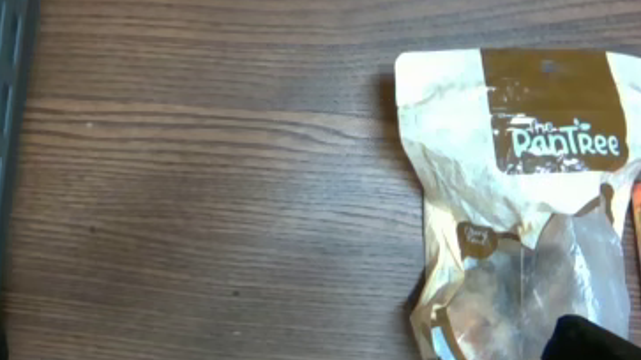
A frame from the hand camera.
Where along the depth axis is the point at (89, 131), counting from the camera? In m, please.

0.321

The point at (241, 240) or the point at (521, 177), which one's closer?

point at (521, 177)

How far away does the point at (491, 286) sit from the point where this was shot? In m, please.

0.308

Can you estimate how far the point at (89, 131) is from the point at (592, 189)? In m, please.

0.266

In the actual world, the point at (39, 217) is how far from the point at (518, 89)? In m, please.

0.267

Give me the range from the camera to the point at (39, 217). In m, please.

0.317

